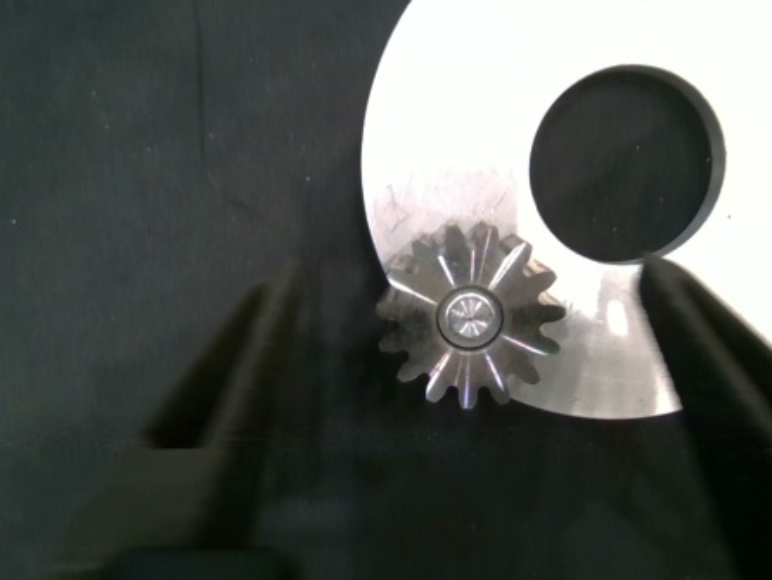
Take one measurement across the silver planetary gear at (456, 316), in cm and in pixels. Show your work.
Actual size ≈ 3.5 cm
Opposite edges: (396, 322), (561, 306)
Size in the image = sqrt((561 - 396)^2 + (322 - 306)^2) = 166 px
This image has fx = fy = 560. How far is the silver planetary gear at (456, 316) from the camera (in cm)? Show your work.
Depth = focal length * actual size / size in the image = 560 * 3.5 / 166 = 11.8 cm
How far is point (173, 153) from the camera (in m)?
0.15
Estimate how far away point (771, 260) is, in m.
0.15
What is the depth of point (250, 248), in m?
0.16
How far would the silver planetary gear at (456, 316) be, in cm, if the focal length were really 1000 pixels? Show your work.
Depth = focal length * actual size / size in the image = 1000 * 3.5 / 166 = 21.1 cm
